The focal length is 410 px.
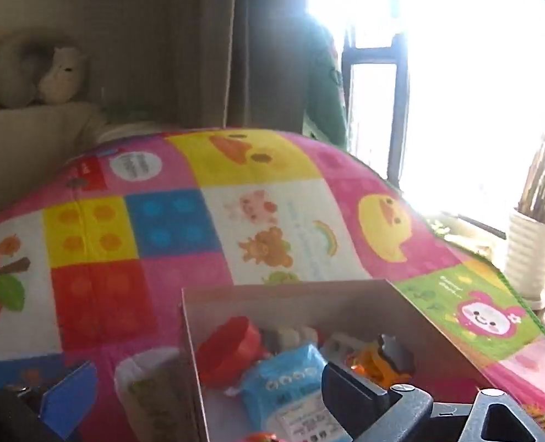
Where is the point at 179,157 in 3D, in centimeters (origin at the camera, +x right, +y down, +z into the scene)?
(-12.9, -9.1, 56.8)

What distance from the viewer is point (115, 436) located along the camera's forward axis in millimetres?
246

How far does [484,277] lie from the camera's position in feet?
1.96

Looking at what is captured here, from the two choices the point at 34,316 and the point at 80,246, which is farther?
the point at 80,246

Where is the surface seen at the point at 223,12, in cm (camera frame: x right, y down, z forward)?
(-8.8, -44.9, 79.9)

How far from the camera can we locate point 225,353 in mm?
301

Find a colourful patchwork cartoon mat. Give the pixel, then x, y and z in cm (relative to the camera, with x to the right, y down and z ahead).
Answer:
(260, 232), at (-1.5, 1.4, 52.1)

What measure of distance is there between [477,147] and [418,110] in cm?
56.4

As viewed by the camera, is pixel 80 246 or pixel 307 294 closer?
pixel 307 294

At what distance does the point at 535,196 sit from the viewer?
161.1cm

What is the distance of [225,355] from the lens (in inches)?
11.72

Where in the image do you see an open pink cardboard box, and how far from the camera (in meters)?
(316, 296), 0.368 meters

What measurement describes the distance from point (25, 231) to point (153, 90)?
3.275ft

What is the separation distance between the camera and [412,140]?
2.77m

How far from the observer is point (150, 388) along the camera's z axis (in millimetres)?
302

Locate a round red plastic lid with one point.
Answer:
[228, 350]

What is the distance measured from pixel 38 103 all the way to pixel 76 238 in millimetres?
846

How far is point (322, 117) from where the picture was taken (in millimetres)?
1561

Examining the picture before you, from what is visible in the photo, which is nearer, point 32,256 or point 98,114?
point 32,256

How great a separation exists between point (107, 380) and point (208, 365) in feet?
0.30
